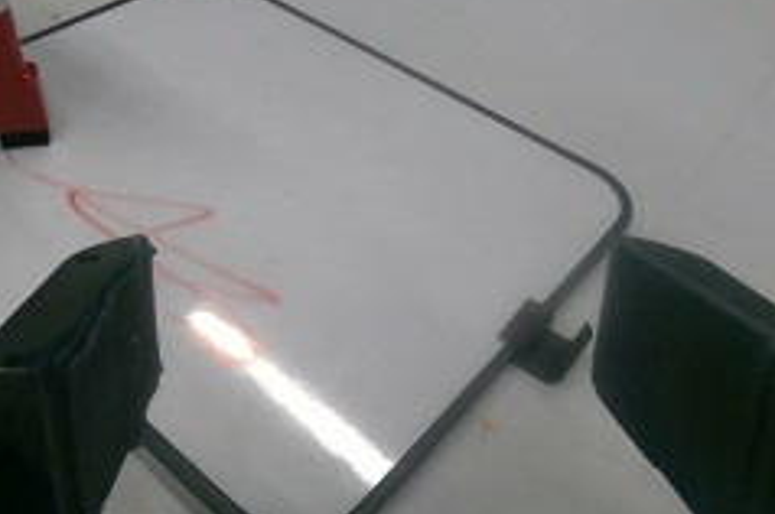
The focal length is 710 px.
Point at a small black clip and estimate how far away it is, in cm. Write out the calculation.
Position in the image: (545, 352)
Endpoints: (508, 325), (575, 359)
Size in the image = √((575 − 508)² + (359 − 325)²) = 75 px
Physical size ≈ 1.8 cm
Distance = focal length × physical size / size in the image = 710 × 1.8 / 75 = 17.0 cm
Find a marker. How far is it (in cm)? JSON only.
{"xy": [14, 95], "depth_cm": 20.3}
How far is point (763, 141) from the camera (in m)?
0.253
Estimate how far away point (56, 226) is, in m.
0.197
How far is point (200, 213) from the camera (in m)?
0.205
